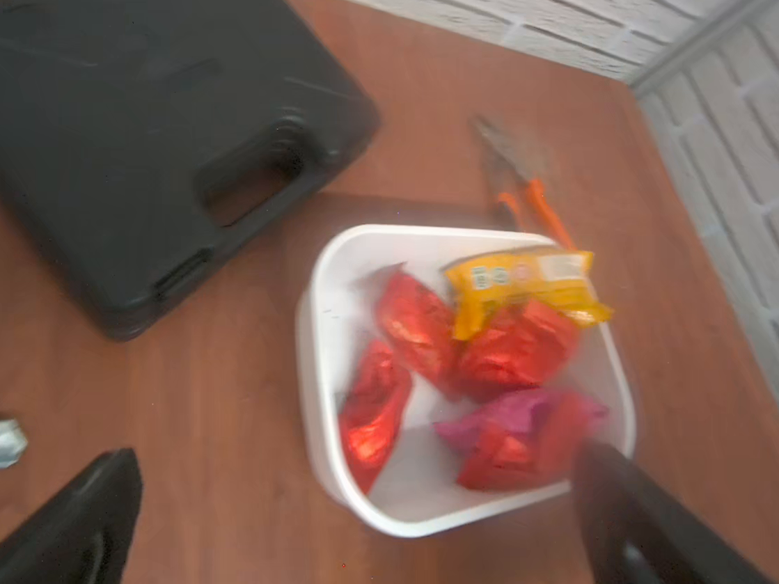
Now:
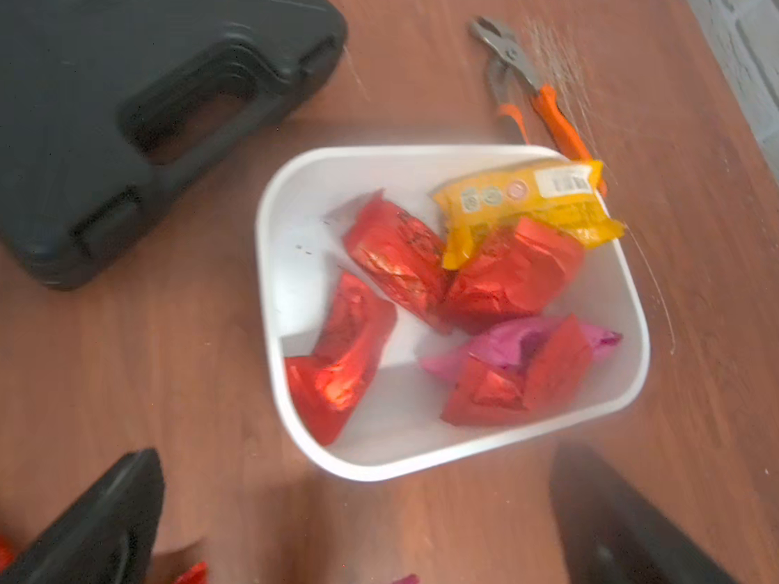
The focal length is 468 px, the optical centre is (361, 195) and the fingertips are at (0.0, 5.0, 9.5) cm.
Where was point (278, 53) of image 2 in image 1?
[327, 137]
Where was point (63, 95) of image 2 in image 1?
[146, 160]
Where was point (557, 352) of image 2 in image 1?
[563, 421]
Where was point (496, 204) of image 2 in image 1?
[504, 283]
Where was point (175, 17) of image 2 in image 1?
[241, 99]
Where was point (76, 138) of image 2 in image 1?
[157, 201]
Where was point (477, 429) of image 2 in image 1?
[492, 493]
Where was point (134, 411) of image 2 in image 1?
[176, 464]
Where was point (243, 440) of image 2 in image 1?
[275, 497]
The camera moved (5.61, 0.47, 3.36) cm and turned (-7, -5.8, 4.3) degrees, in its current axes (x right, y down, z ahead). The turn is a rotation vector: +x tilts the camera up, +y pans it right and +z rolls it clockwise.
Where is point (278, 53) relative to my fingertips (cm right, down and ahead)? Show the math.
Same point in image 1: (327, 137)
Lens distortion: small
Corrected for the turn = (327, 137) rotated by (7, 5.8, -4.3) degrees = (368, 79)
Parallax in x = 368 - 278 = 90 px
Pixels from centre = 368 - 361 = 7 px
Depth = (focal length * move right - pixels from centre * move ahead) / parallax = (468 * 5.61 - 7 * 3.36) / 90 = (2625.48 - 23.52) / 90 = 2601.96 / 90 = 28.9 cm
Right of the camera ~ -5.1 cm
Down from the camera ~ -8.2 cm
Offset = (right, down, depth) - fingertips = (-5.1, -8.2, 28.9) - (0.0, 5.0, 9.5) = (-5.1, -13.2, 19.4) cm
Between the fingers? no
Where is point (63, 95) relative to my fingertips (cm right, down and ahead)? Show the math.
Same point in image 1: (146, 160)
Lens distortion: small
Corrected for the turn = (146, 160) rotated by (7, 5.8, -4.3) degrees = (194, 118)
Parallax in x = 194 - 63 = 131 px
Pixels from centre = 194 - 361 = -167 px
Depth = (focal length * move right - pixels from centre * move ahead) / parallax = (468 * 5.61 - (-167) * 3.36) / 131 = (2625.48 - (-561.12)) / 131 = 3186.6 / 131 = 24.3 cm
Right of the camera ~ -15.4 cm
Down from the camera ~ -4.9 cm
Offset = (right, down, depth) - fingertips = (-15.4, -4.9, 24.3) - (0.0, 5.0, 9.5) = (-15.4, -9.9, 14.8) cm
Between the fingers? no
